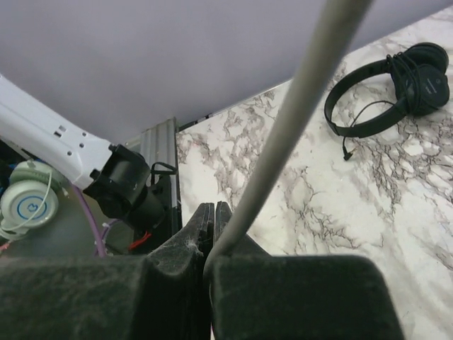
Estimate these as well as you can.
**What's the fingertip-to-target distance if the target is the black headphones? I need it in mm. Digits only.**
388

